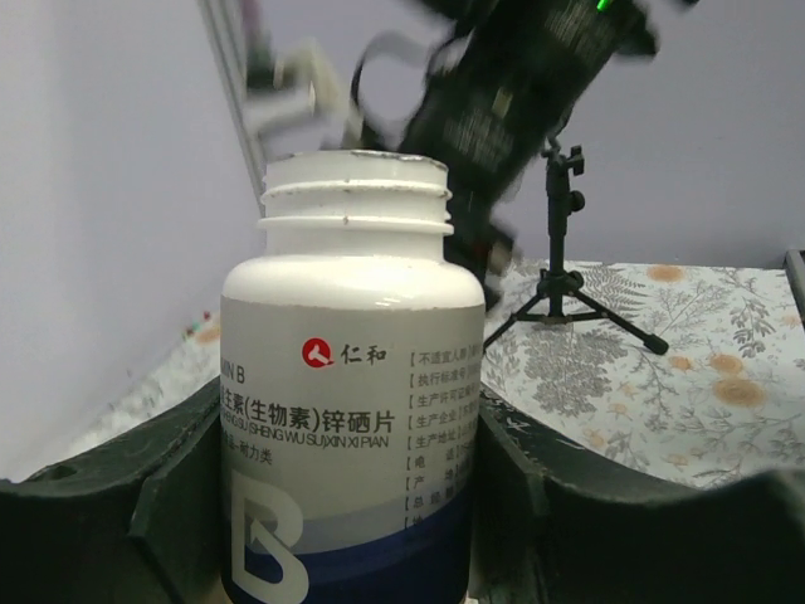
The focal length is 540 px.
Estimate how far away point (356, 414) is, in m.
0.085
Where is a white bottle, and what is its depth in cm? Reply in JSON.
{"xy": [351, 340], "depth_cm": 8.3}
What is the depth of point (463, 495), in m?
0.098
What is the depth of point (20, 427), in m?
0.575
